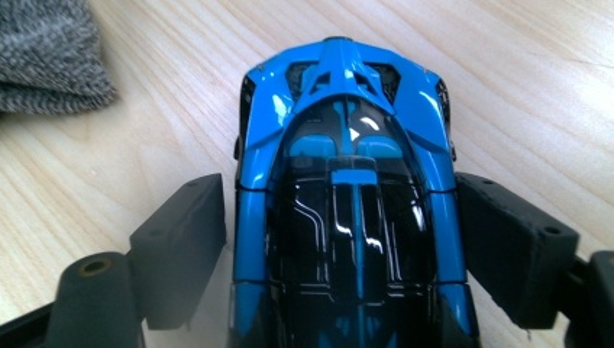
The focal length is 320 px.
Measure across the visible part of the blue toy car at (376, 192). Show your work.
Real size ≈ 5.7 cm
Edge pixels: (236, 192), (453, 192)
Size in the image = 453 - 236 = 217 px
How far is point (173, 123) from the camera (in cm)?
12.3
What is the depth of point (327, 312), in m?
0.062
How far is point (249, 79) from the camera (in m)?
0.099
